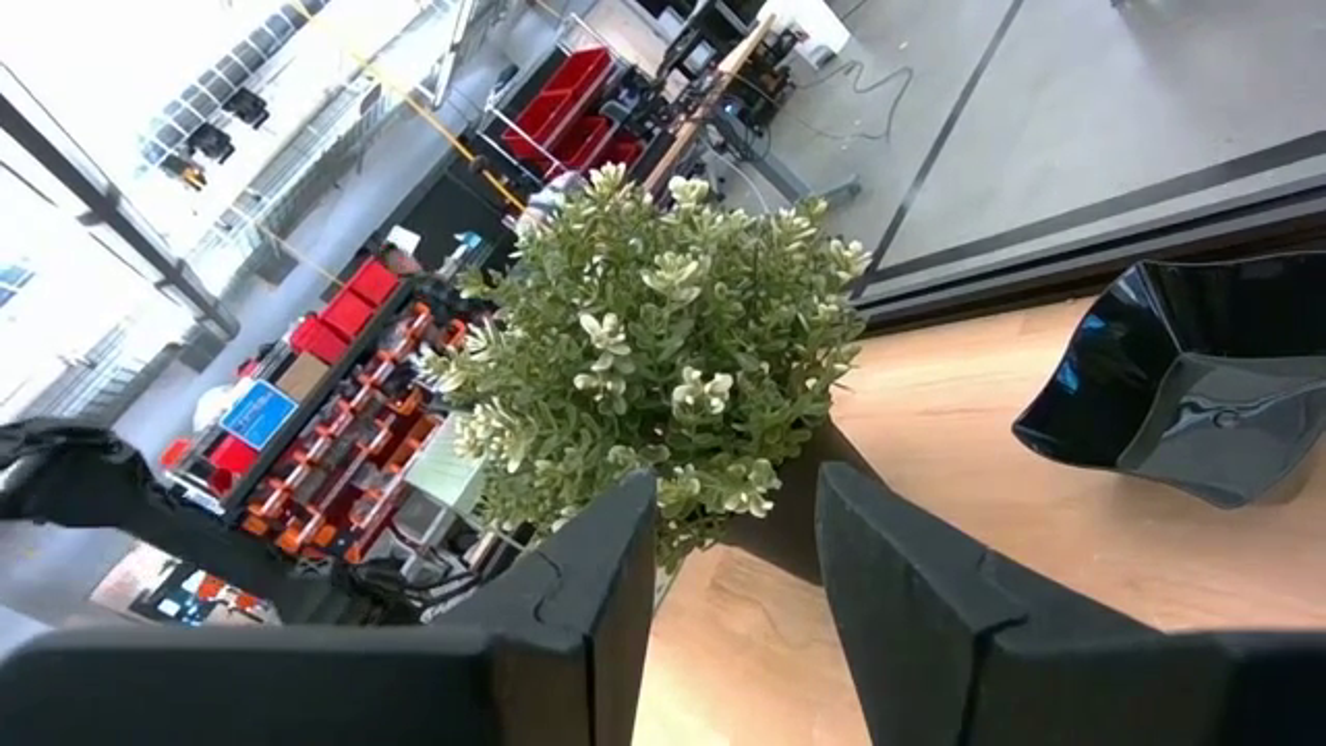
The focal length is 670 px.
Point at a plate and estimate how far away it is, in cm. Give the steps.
Position in the image: (1200, 394)
Opposite edges: (1168, 262), (1168, 483)
Apparent size = 483 - 262 = 221 px
Actual size: about 8.1 cm
Distance from the camera = focal length * actual size / apparent size = 670 * 8.1 / 221 = 24.6 cm
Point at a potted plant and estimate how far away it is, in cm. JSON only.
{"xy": [666, 355], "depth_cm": 24.5}
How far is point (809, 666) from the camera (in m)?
0.317
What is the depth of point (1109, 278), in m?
0.308
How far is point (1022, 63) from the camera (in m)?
2.462
